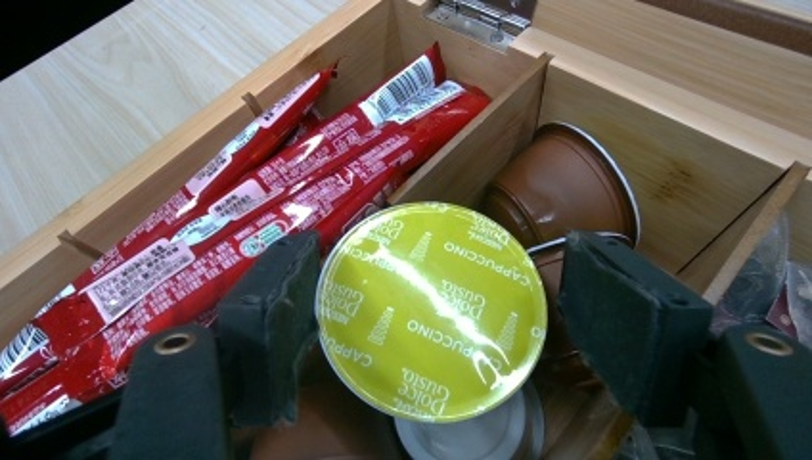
Jaw opening for the yellow-lidded capsule at (431, 309)?
a: 12 mm b: 24 mm c: 48 mm d: 6 mm
c
Who's closer to the camera, the brown capsule at (560, 188) or the yellow-lidded capsule at (431, 309)?
a: the brown capsule b: the yellow-lidded capsule
b
What distance is there between the yellow-lidded capsule at (431, 309) and the brown capsule at (560, 188)?
a: 28 mm b: 60 mm
b
